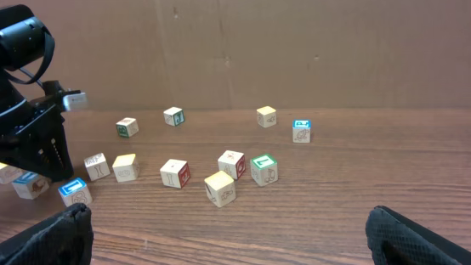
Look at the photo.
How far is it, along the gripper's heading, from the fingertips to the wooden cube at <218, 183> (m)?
0.221 m
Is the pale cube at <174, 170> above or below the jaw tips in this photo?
Above
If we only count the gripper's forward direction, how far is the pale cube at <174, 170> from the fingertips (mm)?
260 mm
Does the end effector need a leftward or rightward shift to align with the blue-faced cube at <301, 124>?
Right
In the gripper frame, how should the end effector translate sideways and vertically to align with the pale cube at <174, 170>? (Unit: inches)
Left: 3.5 in, then down: 6.5 in
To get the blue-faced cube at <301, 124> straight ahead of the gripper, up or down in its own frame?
Down
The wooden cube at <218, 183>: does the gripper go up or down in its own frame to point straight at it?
Down
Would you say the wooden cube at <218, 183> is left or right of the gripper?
Left
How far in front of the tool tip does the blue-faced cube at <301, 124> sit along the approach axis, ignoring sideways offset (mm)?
360 mm
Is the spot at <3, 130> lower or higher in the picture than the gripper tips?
Higher
